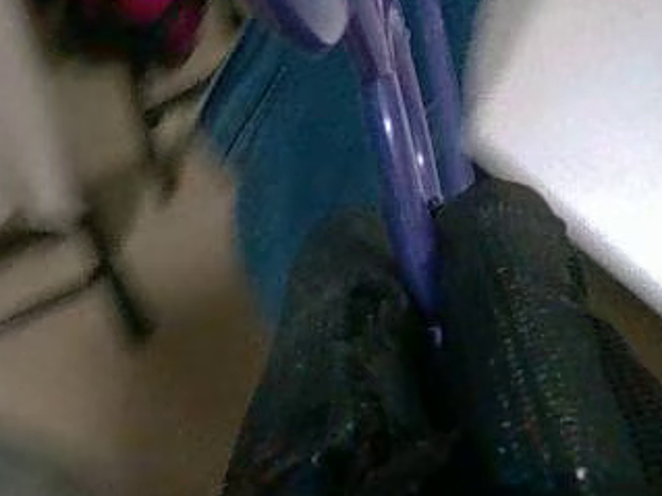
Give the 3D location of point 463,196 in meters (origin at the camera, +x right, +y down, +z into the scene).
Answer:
(0.013, -0.005, 0.081)

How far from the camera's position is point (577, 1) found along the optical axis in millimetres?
415

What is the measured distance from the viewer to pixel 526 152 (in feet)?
1.15

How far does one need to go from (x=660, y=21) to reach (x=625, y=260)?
156 millimetres

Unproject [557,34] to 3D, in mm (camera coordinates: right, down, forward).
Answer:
(111, -105, 401)

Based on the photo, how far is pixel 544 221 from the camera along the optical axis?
7.7 centimetres

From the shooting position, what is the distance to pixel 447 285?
73 millimetres

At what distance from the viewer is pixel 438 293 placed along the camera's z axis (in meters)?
0.07

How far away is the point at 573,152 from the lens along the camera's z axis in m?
0.35

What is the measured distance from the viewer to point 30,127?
36.51 inches

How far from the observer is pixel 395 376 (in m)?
0.07

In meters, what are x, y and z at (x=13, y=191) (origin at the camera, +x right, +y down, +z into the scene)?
(-0.363, -0.065, 0.984)

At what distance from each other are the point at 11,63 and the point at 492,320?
902 mm

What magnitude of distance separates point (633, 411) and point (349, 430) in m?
0.02

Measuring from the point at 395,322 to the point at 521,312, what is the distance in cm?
1.1

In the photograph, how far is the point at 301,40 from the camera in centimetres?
6.9
